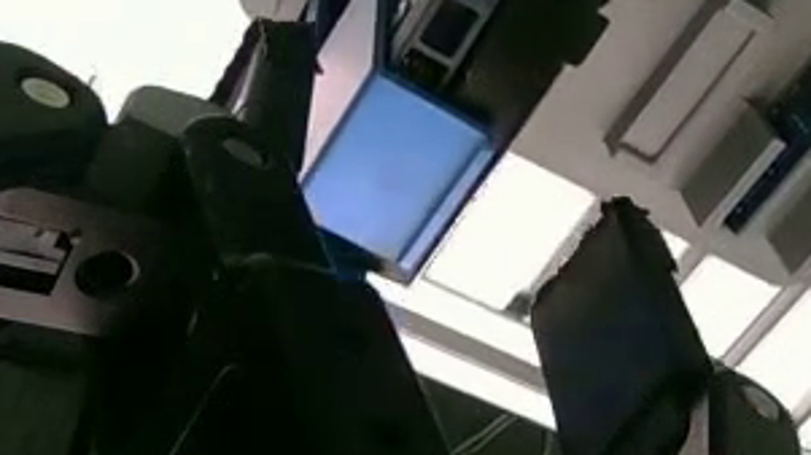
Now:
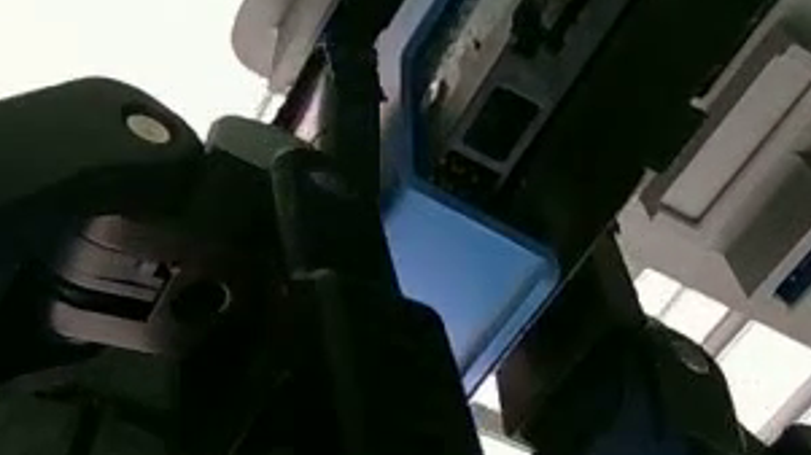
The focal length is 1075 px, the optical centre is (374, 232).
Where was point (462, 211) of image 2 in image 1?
[419, 87]
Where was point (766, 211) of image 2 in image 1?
[717, 151]
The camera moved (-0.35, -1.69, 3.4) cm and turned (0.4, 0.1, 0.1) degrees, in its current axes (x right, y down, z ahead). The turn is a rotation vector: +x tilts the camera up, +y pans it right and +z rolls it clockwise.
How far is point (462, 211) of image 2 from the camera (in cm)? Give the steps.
Same point in image 1: (419, 87)
Lens distortion: small
Corrected for the turn = (419, 87) rotated by (-0.4, -0.1, -0.1) degrees = (417, 95)
Disparity in y = 95 − 211 = -116 px
Pixels from centre = 95 − 232 = -137 px
Depth = (focal length × move down − pixels from centre × move ahead) / disparity = (1075 × (-1.69) − (-137) × 3.4) / (-116) = (-1816.75 − (-465.8)) / (-116) = -1350.95 / (-116) = 11.6 cm
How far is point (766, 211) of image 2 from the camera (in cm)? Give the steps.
Same point in image 1: (717, 151)
Lens distortion: small
Corrected for the turn = (717, 151) rotated by (-0.4, -0.1, -0.1) degrees = (715, 158)
Disparity in y = 158 − 211 = -53 px
Pixels from centre = 158 − 232 = -74 px
Depth = (focal length × move down − pixels from centre × move ahead) / disparity = (1075 × (-1.69) − (-74) × 3.4) / (-53) = (-1816.75 − (-251.6)) / (-53) = -1565.15 / (-53) = 29.5 cm
